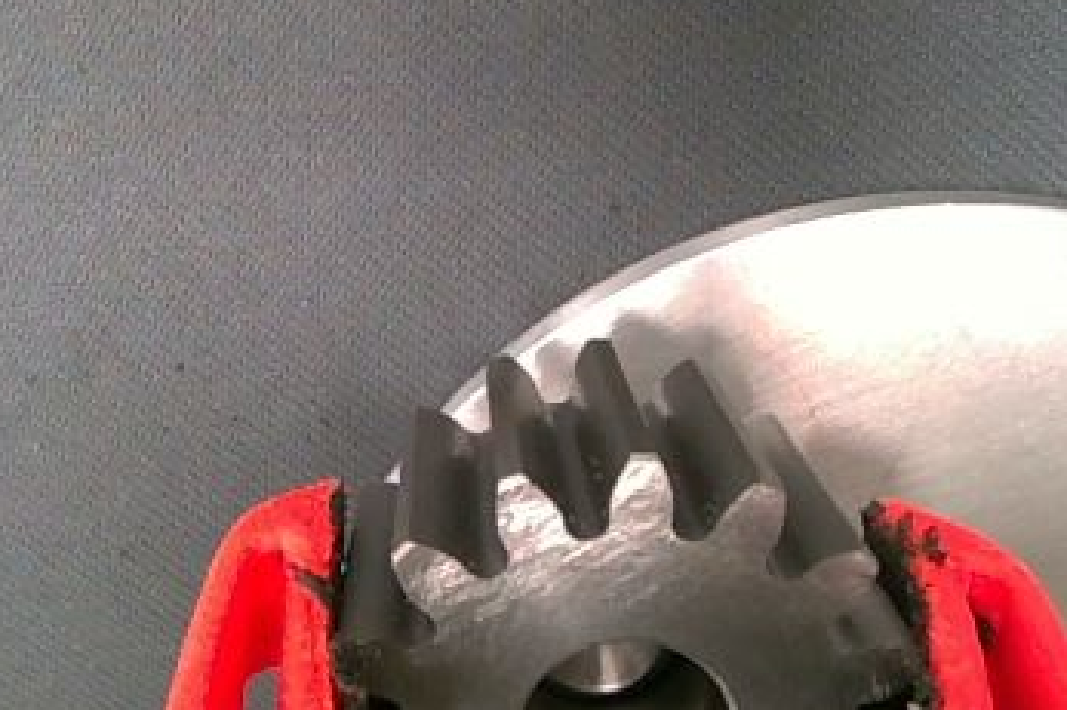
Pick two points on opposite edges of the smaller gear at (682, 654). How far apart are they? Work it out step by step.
Real size: about 3.8 cm
Opposite edges: (342, 654), (911, 654)
Size in the image = 911 - 342 = 569 px
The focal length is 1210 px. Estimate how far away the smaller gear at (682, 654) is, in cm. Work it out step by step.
Distance = focal length * real size / size in the image = 1210 * 3.8 / 569 = 8.1 cm
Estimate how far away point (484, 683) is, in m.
0.08
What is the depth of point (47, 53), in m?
0.13
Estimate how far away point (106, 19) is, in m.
0.12
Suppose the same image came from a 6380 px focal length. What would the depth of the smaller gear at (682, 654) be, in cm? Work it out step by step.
Distance = focal length * real size / size in the image = 6380 * 3.8 / 569 = 42.6 cm
